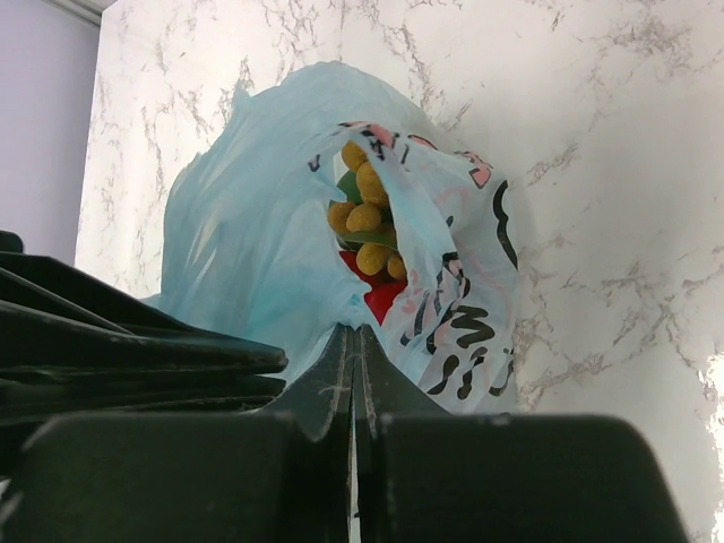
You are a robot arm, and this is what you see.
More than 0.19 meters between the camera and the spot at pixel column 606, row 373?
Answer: yes
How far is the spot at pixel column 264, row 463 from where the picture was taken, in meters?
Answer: 0.032 meters
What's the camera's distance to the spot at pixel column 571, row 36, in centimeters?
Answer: 31.0 centimeters
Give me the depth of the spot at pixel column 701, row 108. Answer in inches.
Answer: 10.3 inches
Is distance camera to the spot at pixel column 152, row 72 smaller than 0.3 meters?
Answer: no
